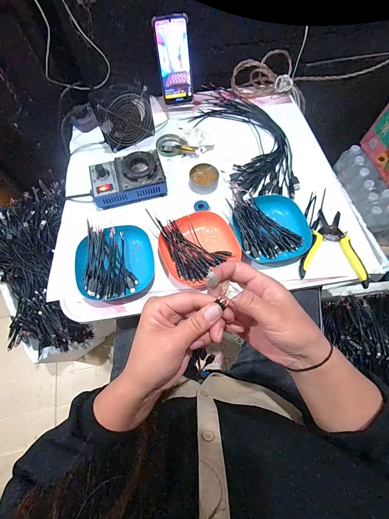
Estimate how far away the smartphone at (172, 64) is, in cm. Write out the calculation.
Edge pixels: (168, 15), (182, 104)
Real size across the line of sight ≈ 21.4 cm
Size in pixels = √((182 - 168)² + (104 - 15)²) = 90 px
Focal length ≈ 240 px
Distance from the camera = focal length × real size / size in pixels = 240 × 21.4 / 90 = 57.1 cm
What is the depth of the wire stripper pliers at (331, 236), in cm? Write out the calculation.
Edge pixels: (320, 209), (367, 287)
Real size across the line of sight ≈ 17.6 cm
Size in pixels = √((367 - 320)² + (287 - 209)²) = 91 px
Distance from the camera = focal length × real size / size in pixels = 240 × 17.6 / 91 = 46.4 cm
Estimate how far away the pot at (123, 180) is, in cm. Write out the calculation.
Edge pixels: (90, 192), (165, 175)
Real size across the line of sight ≈ 16.2 cm
Size in pixels = √((165 - 90)² + (192 - 175)²) = 77 px
Distance from the camera = focal length × real size / size in pixels = 240 × 16.2 / 77 = 50.5 cm
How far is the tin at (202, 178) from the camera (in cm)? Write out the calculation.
Edge pixels: (204, 163), (204, 194)
Real size across the line of sight ≈ 6.8 cm
Size in pixels = 194 - 163 = 31 px
Distance from the camera = focal length × real size / size in pixels = 240 × 6.8 / 31 = 52.6 cm
